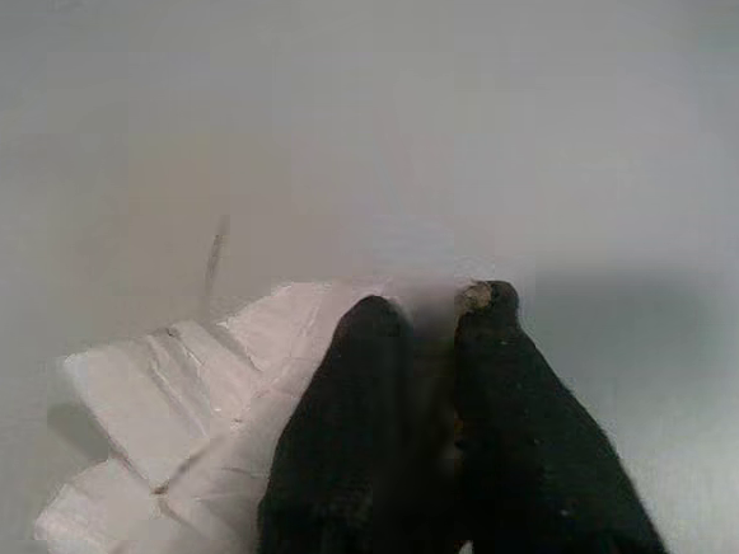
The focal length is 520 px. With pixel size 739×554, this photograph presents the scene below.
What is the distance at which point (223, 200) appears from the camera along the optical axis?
0.474 ft

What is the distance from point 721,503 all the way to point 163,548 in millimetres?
101

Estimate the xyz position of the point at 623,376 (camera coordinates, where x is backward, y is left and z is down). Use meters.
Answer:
(-0.108, -0.054, 0.021)

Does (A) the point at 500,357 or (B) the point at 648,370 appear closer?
(A) the point at 500,357

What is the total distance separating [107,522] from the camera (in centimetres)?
8.8

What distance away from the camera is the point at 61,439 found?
0.353 feet

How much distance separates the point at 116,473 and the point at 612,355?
0.101 meters

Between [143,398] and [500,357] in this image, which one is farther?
[143,398]

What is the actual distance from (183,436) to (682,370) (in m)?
0.101

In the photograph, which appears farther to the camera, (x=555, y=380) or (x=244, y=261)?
(x=244, y=261)

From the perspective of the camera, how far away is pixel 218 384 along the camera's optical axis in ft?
0.332

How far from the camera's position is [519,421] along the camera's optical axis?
62mm

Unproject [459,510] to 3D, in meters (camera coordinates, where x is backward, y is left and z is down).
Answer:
(-0.074, -0.013, 0.034)

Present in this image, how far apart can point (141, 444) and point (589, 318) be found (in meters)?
0.095

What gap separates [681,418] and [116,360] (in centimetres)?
11.5

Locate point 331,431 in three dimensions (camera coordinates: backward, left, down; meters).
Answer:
(-0.062, 0.004, 0.018)

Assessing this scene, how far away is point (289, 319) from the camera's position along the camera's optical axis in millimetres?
112

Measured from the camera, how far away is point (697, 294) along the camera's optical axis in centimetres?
11.7

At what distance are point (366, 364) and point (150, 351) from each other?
0.187ft

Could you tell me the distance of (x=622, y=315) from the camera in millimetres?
115

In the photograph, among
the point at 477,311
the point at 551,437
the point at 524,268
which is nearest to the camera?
the point at 551,437

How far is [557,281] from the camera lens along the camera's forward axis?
0.120m

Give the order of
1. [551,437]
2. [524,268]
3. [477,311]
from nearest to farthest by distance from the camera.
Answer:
[551,437] → [477,311] → [524,268]
